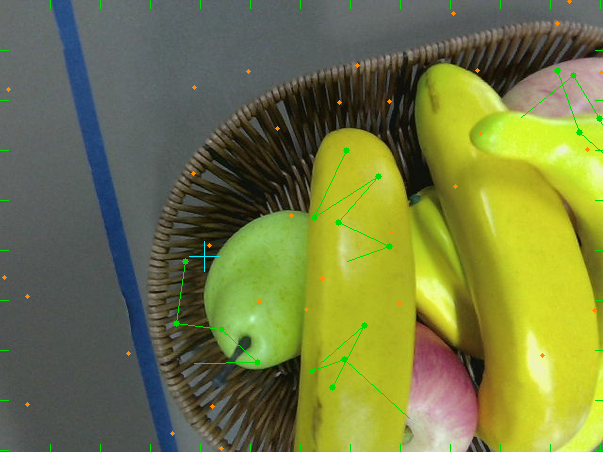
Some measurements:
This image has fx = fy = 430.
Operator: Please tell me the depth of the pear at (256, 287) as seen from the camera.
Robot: 17.1 cm
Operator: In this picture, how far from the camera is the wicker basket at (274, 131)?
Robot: 21.8 cm
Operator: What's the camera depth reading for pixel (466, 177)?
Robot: 17.5 cm
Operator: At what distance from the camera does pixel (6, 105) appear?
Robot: 23.0 cm
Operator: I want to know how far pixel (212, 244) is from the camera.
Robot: 23.0 cm
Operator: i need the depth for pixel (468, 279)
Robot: 18.5 cm
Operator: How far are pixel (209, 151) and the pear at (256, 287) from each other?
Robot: 7.1 cm
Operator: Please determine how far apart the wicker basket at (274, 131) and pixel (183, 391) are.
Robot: 13.8 cm
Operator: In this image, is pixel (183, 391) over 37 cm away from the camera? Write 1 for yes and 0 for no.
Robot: 0
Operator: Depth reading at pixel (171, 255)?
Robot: 21.0 cm
